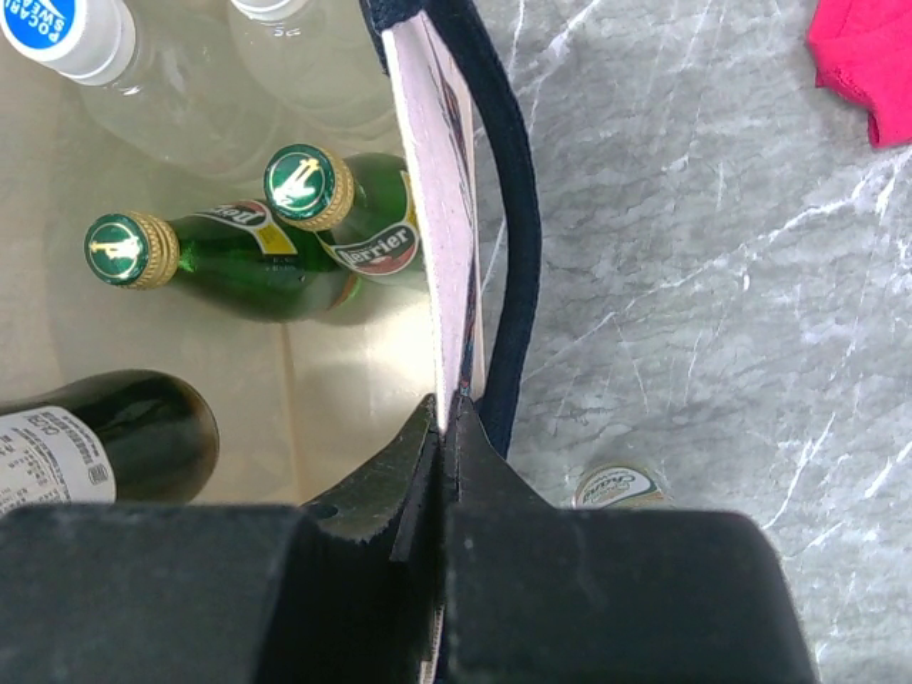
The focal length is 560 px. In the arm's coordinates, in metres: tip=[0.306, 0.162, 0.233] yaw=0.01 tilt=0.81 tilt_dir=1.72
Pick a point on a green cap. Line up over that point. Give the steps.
Green cap: pixel (308, 184)
Spot straight below the gripper: (508, 341)
Offset right in the image ~ -0.051 m
Offset up in the image ~ 0.067 m
Image right, in the arm's axes = (cos(yaw), sin(yaw)) = (cos(0.01), sin(0.01)) = (1.000, 0.010)
Image up, in the arm's axes = (-sin(yaw), cos(yaw)) = (-0.010, 1.000)
Move = offset right * image right + offset up * image up = -0.051 * (1.000, 0.010) + 0.067 * (-0.010, 1.000) = (-0.052, 0.066) m
New position = tip + move = (0.306, 0.162) + (-0.052, 0.066) = (0.254, 0.228) m
Distance to move = sqrt((-0.052)**2 + 0.066**2) = 0.084 m
Lined up to begin with (within 0.02 m)? 0.084 >= 0.02, so no
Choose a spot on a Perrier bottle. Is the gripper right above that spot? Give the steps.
Perrier bottle: pixel (232, 255)
Spot straight below the gripper: (508, 341)
Offset right in the image ~ -0.109 m
Offset up in the image ~ 0.047 m
Image right, in the arm's axes = (cos(yaw), sin(yaw)) = (cos(0.01), sin(0.01)) = (1.000, 0.010)
Image up, in the arm's axes = (-sin(yaw), cos(yaw)) = (-0.010, 1.000)
Move = offset right * image right + offset up * image up = -0.109 * (1.000, 0.010) + 0.047 * (-0.010, 1.000) = (-0.109, 0.046) m
New position = tip + move = (0.306, 0.162) + (-0.109, 0.046) = (0.197, 0.208) m
Distance to move = sqrt((-0.109)**2 + 0.046**2) = 0.118 m
Lined up (within 0.02 m)? 0.118 >= 0.02, so no
